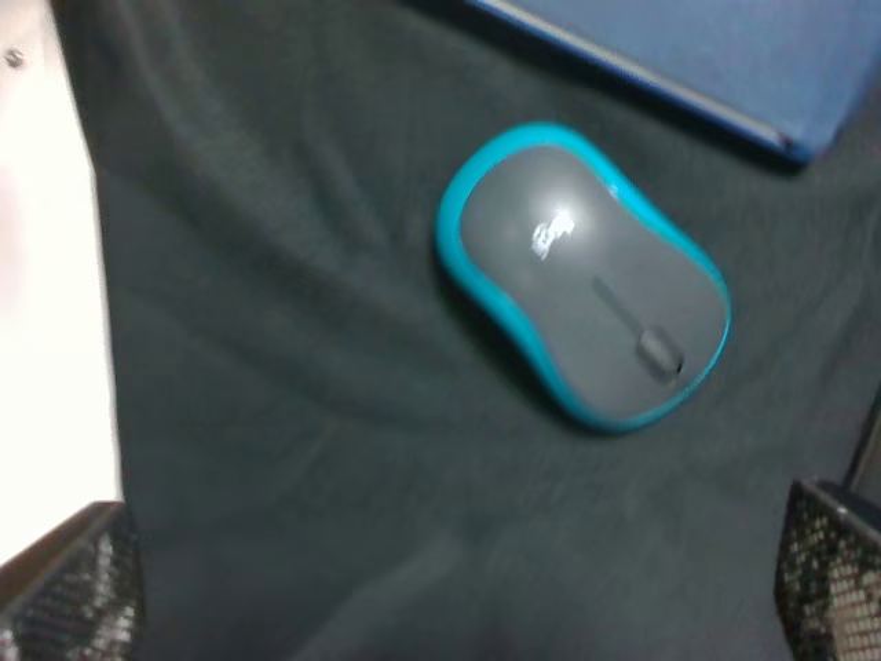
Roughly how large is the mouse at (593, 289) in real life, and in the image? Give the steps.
Physical size ≈ 9.5 cm
Edges: (466, 162), (693, 389)
Size in pixels = √((693 - 466)² + (389 - 162)²) = 321 px
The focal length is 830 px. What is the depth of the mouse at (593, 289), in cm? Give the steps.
Depth = focal length · physical size / size in pixels = 830 · 9.5 / 321 = 24.6 cm
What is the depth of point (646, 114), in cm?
25.9
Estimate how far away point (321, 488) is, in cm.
27.0
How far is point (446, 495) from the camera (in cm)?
26.9
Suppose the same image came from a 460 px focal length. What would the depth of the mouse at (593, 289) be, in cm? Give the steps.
Depth = focal length · physical size / size in pixels = 460 · 9.5 / 321 = 13.6 cm
